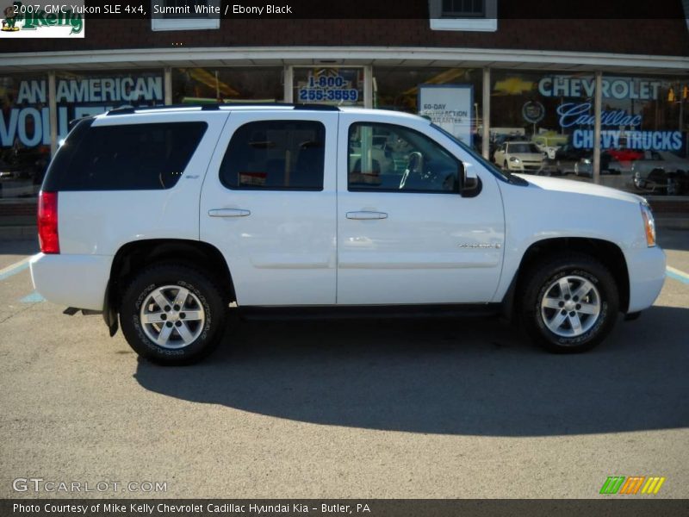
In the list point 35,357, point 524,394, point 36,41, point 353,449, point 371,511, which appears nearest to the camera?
point 371,511

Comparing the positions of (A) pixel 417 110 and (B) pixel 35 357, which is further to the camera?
(A) pixel 417 110

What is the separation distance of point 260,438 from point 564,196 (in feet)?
10.2

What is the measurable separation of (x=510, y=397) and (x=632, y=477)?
51.2 inches

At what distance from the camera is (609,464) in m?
4.18

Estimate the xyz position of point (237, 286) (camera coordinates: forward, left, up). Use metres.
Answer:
(5.93, 0.82, -0.22)

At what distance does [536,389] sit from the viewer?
17.7 ft

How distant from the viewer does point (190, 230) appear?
5.84 m

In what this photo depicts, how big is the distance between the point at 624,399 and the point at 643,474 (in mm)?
1190

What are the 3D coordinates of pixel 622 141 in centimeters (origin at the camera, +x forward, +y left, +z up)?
(1561, -561, 236)

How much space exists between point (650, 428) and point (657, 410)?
350 millimetres

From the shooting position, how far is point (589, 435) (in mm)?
4582

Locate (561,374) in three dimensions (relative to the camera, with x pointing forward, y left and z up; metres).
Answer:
(5.76, -1.62, -0.86)

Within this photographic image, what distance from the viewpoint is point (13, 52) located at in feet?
46.4

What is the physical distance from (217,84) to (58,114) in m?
3.22

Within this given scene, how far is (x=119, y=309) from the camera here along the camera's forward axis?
5996 millimetres

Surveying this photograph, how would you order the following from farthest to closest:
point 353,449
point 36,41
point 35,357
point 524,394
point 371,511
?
point 36,41
point 35,357
point 524,394
point 353,449
point 371,511

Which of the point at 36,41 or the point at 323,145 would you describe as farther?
the point at 36,41

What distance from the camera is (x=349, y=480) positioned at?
4.00 meters

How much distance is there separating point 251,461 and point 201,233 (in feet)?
7.05

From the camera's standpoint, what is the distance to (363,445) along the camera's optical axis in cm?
446

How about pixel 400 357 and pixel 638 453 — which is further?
pixel 400 357

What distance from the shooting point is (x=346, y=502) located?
12.3 ft
